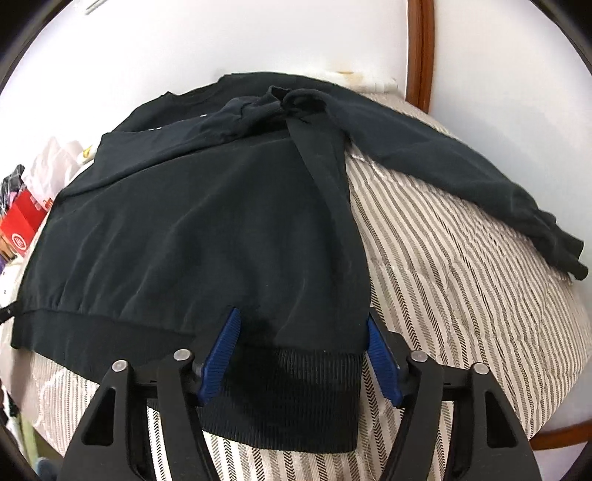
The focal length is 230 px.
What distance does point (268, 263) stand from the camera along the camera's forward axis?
5.33 inches

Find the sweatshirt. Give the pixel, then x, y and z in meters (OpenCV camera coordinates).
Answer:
(192, 229), at (-0.076, -0.016, 0.148)

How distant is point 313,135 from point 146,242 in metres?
0.182

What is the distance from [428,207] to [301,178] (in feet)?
0.357

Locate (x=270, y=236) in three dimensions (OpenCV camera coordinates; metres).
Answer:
(-0.020, -0.010, 0.147)

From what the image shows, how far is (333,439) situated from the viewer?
0.076 metres

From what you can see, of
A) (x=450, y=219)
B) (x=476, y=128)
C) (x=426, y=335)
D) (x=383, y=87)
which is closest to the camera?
(x=426, y=335)

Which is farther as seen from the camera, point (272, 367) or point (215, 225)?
point (215, 225)

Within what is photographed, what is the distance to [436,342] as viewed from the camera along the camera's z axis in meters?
0.103

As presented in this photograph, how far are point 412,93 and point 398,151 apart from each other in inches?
18.39

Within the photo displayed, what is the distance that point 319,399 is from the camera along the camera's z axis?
8.9cm

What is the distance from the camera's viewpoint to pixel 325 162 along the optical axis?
183 millimetres

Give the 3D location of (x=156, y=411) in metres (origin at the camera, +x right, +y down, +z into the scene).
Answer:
(-0.077, 0.085, 0.081)

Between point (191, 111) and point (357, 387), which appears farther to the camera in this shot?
point (191, 111)

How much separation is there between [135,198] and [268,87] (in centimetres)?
36.1

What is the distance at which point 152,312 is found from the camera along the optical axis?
0.119m

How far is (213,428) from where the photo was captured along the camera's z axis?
0.080 meters

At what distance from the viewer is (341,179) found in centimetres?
18.2
